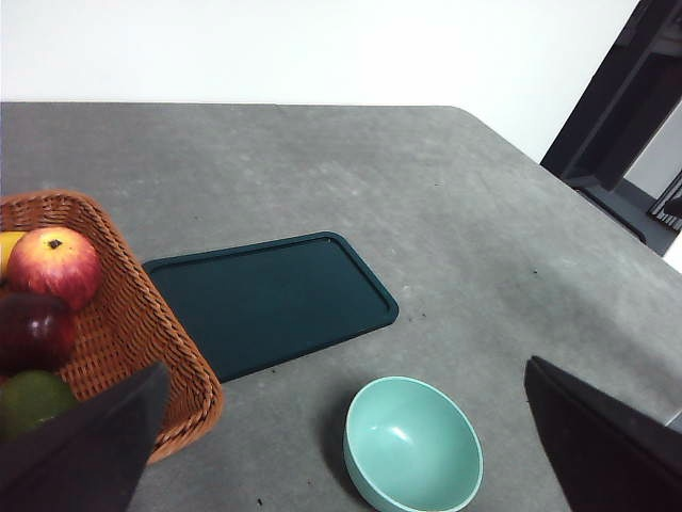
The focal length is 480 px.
How far past the fingertips, in the pointing direction, is the bowl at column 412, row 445? [mm]
257 millimeters
Wrist camera view: which way, up or down, to aim the gripper at the bowl?
down
Test item: indicate whether the bowl is located left or right of the gripper.
right
